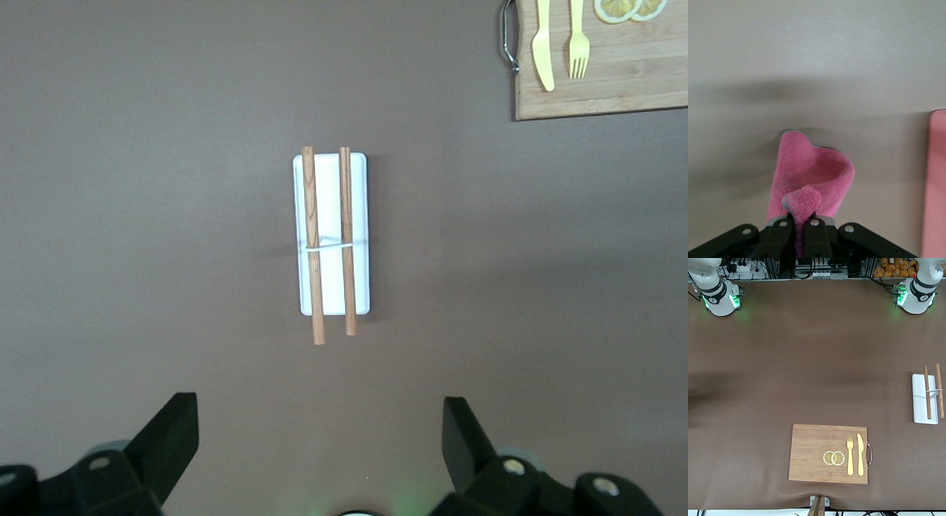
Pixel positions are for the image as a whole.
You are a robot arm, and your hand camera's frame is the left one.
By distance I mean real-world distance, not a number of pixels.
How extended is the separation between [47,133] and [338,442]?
2.155 feet

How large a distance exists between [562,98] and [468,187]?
0.173m

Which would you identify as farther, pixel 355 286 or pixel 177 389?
pixel 177 389

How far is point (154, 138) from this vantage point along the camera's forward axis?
613 mm

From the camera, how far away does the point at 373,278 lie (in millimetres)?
639

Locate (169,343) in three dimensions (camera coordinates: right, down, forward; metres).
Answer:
(-0.286, 0.130, 0.666)

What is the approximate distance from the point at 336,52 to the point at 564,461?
0.735 m

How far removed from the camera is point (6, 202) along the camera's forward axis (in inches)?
25.02

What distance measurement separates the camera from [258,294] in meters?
0.649

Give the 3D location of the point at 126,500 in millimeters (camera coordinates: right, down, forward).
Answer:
(-46, 49, 85)

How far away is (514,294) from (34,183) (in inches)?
29.66

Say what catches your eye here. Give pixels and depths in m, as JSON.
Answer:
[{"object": "tray", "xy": [360, 292], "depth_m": 0.625}]

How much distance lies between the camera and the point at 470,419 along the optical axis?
131 mm

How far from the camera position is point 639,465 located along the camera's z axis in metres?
0.677

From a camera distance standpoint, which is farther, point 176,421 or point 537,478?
point 176,421

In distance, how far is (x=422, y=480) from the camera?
694 mm

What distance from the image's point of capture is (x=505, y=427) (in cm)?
67.3

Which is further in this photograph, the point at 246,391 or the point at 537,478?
the point at 246,391
